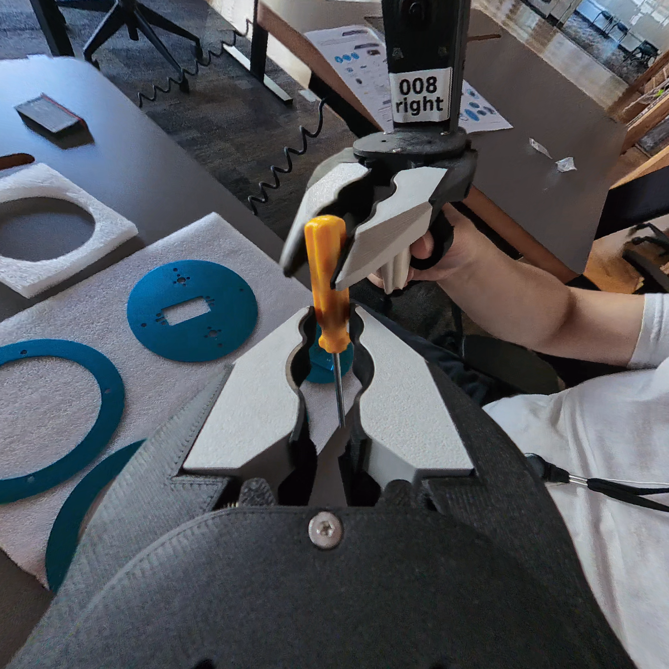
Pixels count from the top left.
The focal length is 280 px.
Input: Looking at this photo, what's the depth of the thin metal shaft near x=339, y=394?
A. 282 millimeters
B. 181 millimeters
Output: B
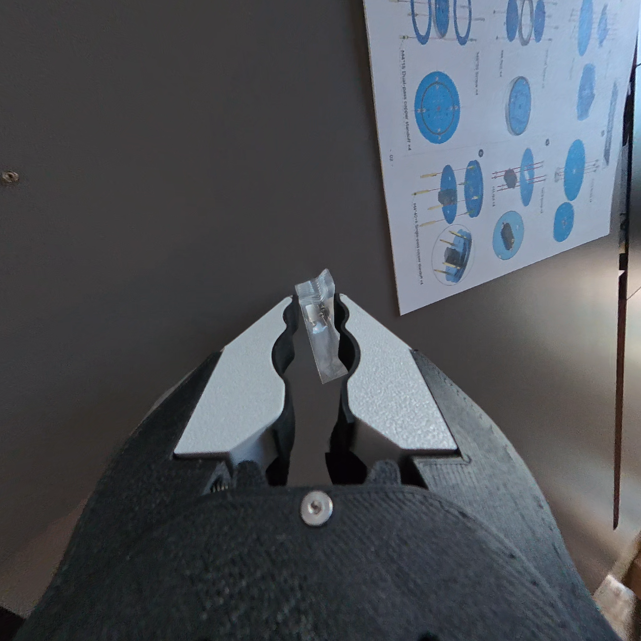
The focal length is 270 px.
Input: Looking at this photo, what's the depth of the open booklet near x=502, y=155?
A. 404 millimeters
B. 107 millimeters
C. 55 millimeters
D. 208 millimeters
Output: D
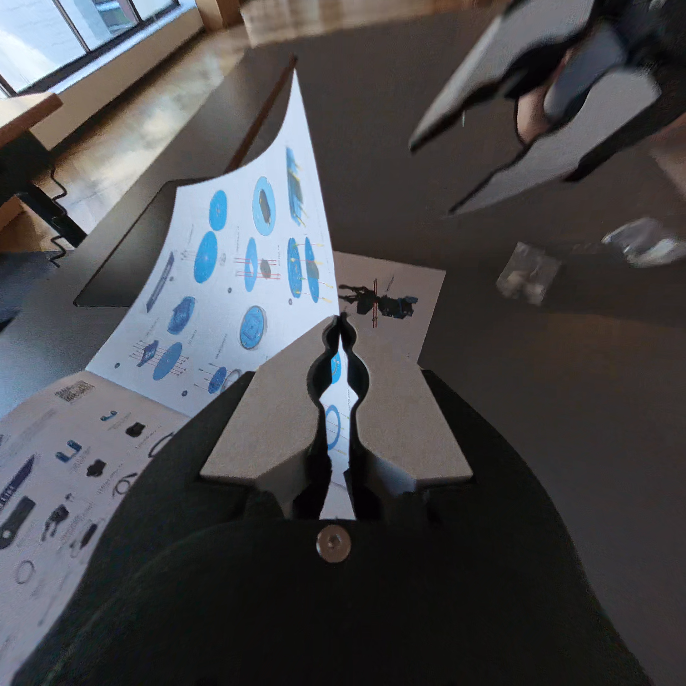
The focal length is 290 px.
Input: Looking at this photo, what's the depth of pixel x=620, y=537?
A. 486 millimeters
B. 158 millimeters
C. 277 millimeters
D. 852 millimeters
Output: B
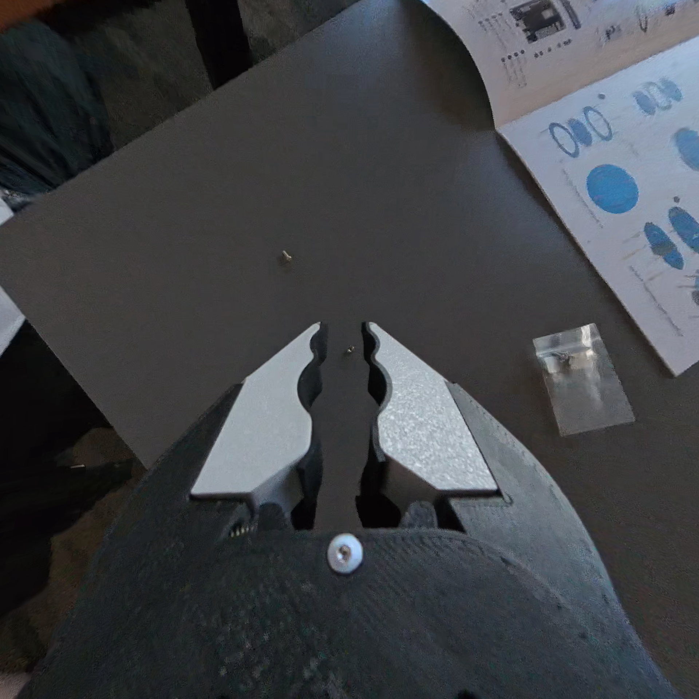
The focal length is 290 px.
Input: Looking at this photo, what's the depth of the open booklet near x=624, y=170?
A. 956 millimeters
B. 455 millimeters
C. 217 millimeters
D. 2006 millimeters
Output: C
